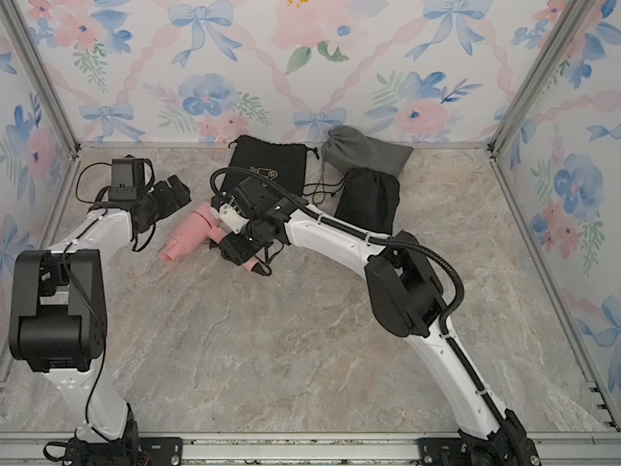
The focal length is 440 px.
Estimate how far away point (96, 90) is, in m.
1.120
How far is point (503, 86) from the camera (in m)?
1.118
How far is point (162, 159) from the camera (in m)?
1.195
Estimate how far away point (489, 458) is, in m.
0.653
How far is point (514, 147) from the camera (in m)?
1.206
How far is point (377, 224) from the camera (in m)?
0.964
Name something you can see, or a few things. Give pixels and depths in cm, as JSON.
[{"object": "grey drawstring pouch", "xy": [345, 148], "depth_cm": 112.7}]
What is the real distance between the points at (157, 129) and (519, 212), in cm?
98.1
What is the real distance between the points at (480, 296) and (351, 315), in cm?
28.6
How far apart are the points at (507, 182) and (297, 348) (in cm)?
76.0
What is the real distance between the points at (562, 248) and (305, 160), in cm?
62.9
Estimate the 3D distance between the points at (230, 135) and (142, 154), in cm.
24.6
